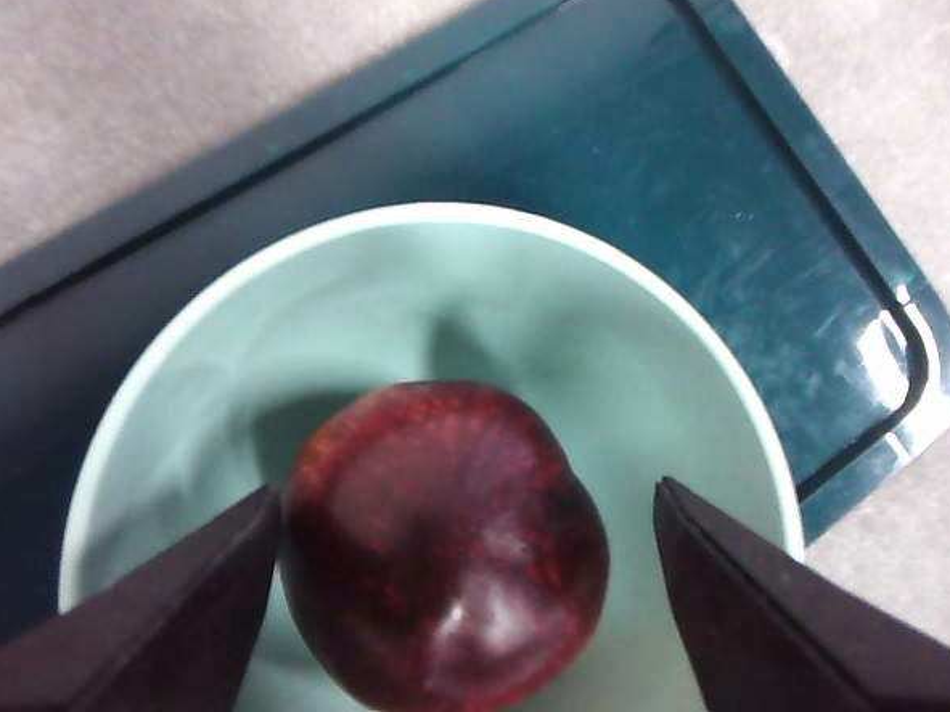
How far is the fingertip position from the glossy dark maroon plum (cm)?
1.5 centimeters.
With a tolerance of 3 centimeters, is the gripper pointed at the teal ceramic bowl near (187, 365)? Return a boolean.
False
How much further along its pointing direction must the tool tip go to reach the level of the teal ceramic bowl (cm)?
0.8 centimeters.
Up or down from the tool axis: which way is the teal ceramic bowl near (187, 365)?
Up.
